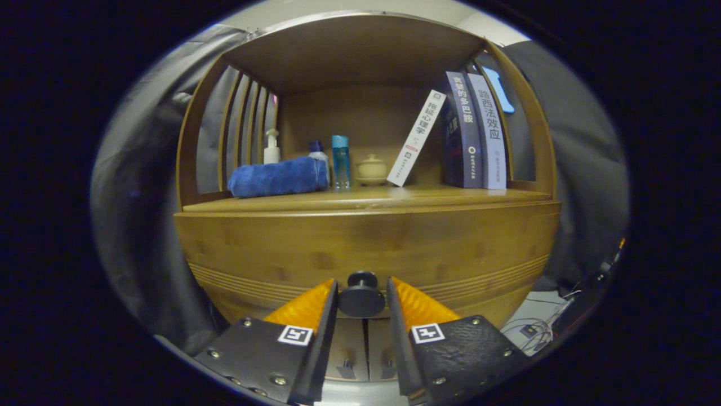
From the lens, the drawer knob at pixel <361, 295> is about 12.4 centimeters away.
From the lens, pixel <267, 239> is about 16.0 centimeters away.
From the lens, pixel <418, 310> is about 9.2 centimeters away.
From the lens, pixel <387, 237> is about 15.8 centimeters away.
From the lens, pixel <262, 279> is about 16.8 centimeters away.
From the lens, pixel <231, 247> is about 16.3 centimeters away.
